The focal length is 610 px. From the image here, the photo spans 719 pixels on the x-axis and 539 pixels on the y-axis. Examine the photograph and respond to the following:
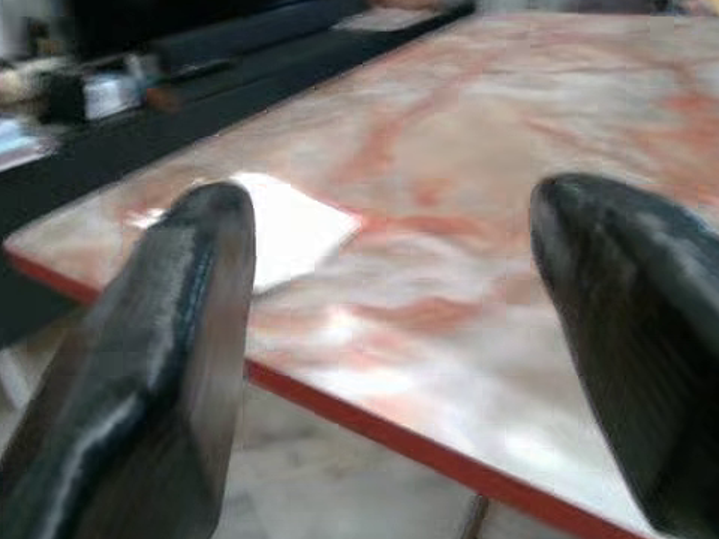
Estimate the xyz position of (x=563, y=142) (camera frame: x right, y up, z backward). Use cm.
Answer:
(16.2, 10.1, -48.9)

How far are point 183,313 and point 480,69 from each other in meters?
0.699

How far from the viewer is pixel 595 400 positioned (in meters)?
0.085

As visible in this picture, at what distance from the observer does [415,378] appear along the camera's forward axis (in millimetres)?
273

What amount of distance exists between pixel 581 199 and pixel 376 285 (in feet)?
0.834

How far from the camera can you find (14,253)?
1.311 feet

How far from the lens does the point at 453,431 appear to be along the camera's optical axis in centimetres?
24.6

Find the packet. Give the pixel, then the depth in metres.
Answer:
(286, 228), 0.368 metres

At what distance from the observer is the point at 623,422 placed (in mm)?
76

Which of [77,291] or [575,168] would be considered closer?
[77,291]

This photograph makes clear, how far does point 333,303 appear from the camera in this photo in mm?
325

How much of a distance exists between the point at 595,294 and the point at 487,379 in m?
0.198

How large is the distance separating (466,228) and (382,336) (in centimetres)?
11.6

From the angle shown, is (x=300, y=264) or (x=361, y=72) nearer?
(x=300, y=264)

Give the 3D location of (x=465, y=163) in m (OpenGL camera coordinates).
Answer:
(0.080, 0.081, -0.468)

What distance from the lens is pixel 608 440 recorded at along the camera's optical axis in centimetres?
8.2

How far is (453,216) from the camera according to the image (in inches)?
15.67
